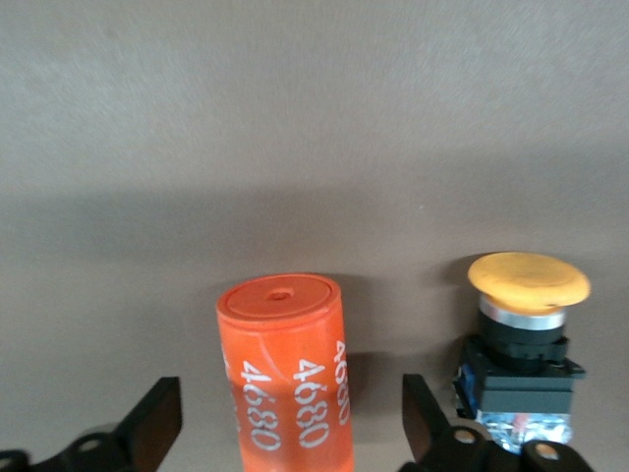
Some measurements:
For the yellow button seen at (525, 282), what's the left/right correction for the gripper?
Right 0.080m.

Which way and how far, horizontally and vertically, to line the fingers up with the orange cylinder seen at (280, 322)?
Left 0.001m, up 0.040m.

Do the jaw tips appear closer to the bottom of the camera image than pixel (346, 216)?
Yes.

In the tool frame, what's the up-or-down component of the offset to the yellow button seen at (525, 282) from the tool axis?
Up 0.051m.

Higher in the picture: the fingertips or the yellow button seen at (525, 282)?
The yellow button seen at (525, 282).

